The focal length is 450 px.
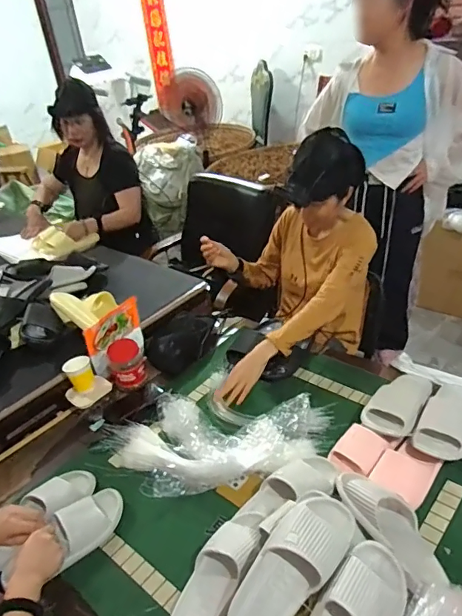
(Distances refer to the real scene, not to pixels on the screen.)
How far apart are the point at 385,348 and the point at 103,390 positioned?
125.8cm

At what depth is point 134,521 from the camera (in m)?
0.896

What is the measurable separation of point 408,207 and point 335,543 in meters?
1.322

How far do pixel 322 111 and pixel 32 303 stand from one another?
3.865ft

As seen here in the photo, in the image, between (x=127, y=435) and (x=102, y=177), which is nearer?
(x=127, y=435)

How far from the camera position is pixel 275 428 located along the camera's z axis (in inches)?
37.91

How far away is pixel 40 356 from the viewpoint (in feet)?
3.963

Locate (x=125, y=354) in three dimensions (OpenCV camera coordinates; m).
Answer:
(-0.288, 0.132, 1.233)

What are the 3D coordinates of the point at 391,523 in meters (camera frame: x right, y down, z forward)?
(0.287, 0.384, 0.768)

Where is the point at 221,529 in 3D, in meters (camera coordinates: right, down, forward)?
(-0.018, 0.415, 0.805)

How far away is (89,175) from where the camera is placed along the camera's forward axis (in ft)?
6.273

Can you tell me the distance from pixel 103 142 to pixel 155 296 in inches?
27.31

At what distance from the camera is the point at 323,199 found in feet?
3.986

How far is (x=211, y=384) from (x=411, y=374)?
51.6 centimetres

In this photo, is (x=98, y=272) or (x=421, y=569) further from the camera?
(x=98, y=272)

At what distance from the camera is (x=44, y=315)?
1249mm

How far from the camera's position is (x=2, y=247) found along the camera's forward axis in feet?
5.897

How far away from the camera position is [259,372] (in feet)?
3.751

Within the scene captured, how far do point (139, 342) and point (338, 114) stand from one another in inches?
41.69

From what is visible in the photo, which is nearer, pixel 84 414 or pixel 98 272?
pixel 84 414

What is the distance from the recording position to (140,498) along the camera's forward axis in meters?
0.911

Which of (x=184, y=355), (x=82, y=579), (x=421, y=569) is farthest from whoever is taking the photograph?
(x=184, y=355)

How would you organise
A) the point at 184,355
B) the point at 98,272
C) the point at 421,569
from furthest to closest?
the point at 98,272, the point at 184,355, the point at 421,569
